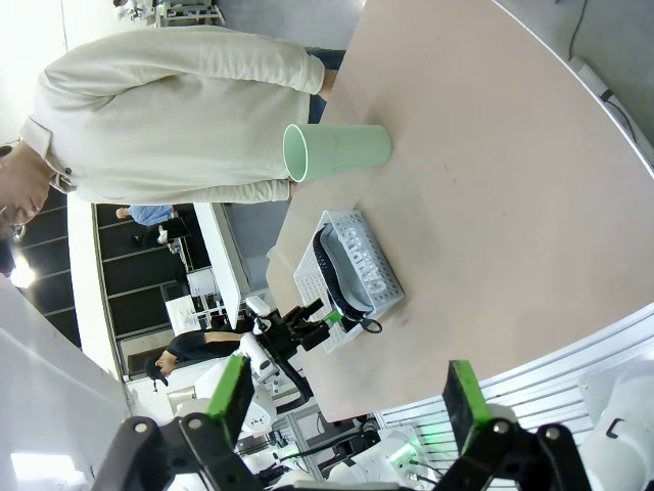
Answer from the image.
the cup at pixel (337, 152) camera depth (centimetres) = 49
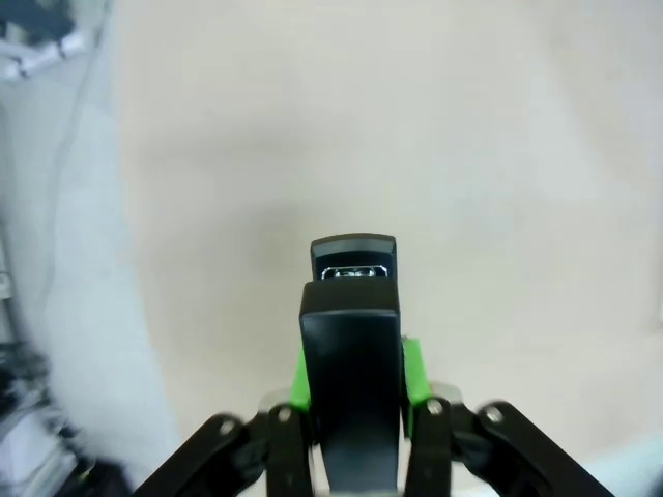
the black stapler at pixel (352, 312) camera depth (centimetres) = 11
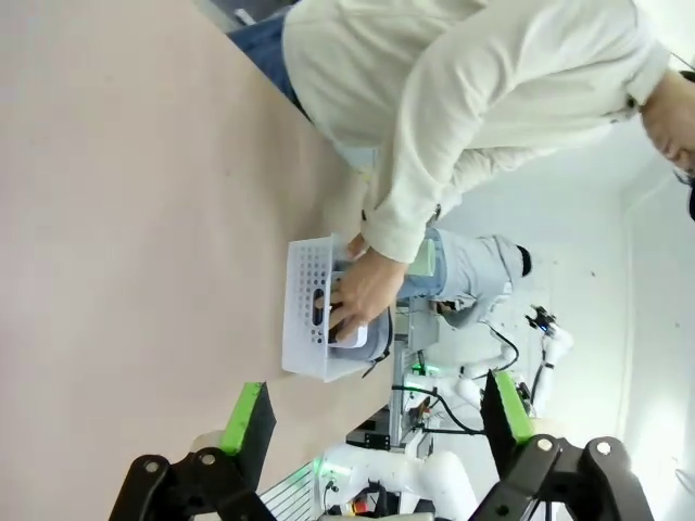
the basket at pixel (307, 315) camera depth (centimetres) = 56
